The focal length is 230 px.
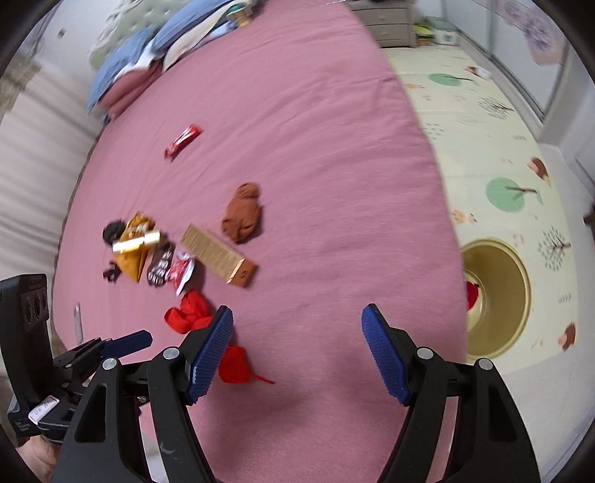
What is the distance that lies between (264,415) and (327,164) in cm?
34.6

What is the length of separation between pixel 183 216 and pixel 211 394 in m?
0.308

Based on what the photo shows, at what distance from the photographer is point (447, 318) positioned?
0.204 m

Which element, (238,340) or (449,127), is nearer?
(238,340)

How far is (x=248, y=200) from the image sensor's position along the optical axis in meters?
0.301

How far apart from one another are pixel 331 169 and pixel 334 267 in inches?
5.32

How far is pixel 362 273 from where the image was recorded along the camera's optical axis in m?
0.249

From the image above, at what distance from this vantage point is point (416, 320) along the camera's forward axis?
0.215 meters

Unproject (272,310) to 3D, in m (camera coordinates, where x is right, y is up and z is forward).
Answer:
(-0.030, -0.074, 0.272)

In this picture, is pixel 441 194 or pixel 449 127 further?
pixel 449 127

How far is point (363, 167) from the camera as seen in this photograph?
0.283 meters

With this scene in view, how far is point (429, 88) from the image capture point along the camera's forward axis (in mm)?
814

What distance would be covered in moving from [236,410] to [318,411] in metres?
0.116

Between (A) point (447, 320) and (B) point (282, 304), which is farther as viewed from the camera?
(B) point (282, 304)

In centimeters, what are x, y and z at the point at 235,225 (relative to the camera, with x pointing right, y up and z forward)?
(-8.0, 3.2, 29.3)

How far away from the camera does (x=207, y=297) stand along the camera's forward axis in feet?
1.024

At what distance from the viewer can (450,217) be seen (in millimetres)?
239

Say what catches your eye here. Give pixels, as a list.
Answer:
- pale tufted headboard (112, 41)
